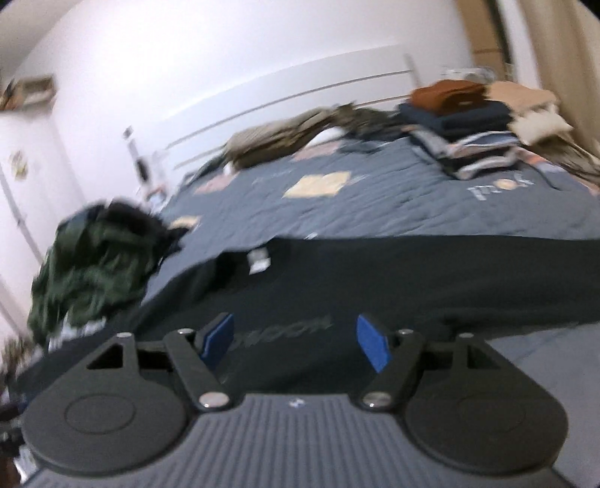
Between the surface at 430,65 and the surface at 250,201, which is nearer the lens?

the surface at 250,201

What's the 3D distance the surface at 299,193 to the surface at 430,65 in cm?

around 150.1 cm

Is it the case that the surface at 363,435 is closer to the camera than the surface at 435,244?

yes

Please determine how far apart the surface at 250,201 and the surface at 242,345 are. Report lengths in cm.

around 67.6 cm

Depth reading at the surface at 496,249 in cm?

around 33.0 cm

What distance separates the surface at 299,193 from the camera in cm?

around 86.7 cm

What's the depth of the surface at 242,345 in this frame in cm?

around 35.7 cm

What is the distance between the surface at 435,244 and the surface at 363,435, measured point to point in cm?

around 40.2 cm

